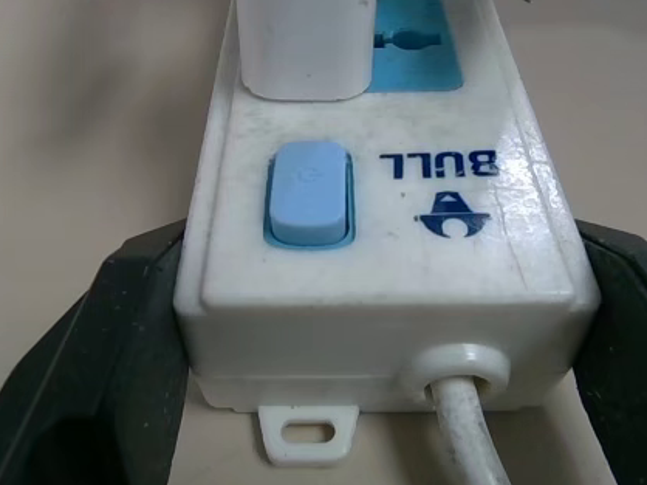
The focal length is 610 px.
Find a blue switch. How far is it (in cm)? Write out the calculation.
Position in the image: (310, 211)
Edges: (268, 194), (350, 194)
Apparent size = 350 - 268 = 82 px
Physical size: about 1.2 cm
Depth = focal length * physical size / apparent size = 610 * 1.2 / 82 = 8.9 cm
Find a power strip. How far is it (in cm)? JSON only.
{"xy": [455, 273], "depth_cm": 8.1}
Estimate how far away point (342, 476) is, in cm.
9.3
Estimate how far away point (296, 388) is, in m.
0.093
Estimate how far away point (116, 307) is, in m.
0.072
